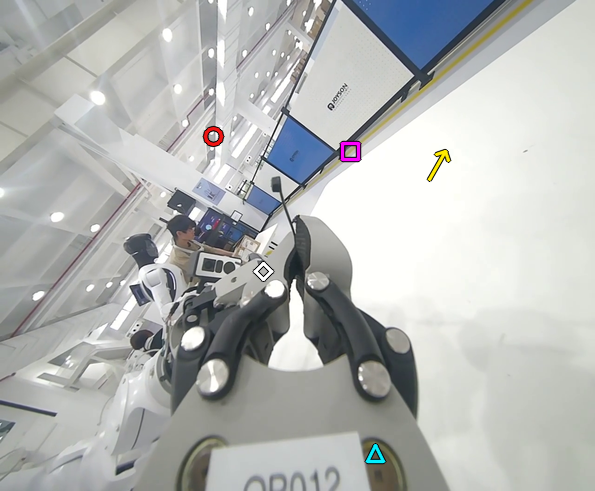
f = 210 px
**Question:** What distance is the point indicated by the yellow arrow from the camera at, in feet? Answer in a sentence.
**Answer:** Seen from the camera, the point indicated by the yellow arrow lies at a depth of 1.0 feet.

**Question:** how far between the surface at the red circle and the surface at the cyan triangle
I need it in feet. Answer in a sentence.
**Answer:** A string stretched from the surface at the red circle to the surface at the cyan triangle would measure 21.2 feet.

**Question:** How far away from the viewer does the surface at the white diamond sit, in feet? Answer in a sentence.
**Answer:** Looking through the camera, the surface at the white diamond is about 0.3 feet away.

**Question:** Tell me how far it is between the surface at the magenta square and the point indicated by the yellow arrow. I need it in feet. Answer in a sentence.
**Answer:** The distance from the surface at the magenta square to the point indicated by the yellow arrow is 8.4 feet.

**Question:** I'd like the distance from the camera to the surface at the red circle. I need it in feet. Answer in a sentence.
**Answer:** In camera coordinates, the surface at the red circle has a depth of 17.7 feet.

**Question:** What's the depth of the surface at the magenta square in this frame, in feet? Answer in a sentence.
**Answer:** The surface at the magenta square lies at roughly 8.8 feet from the camera.

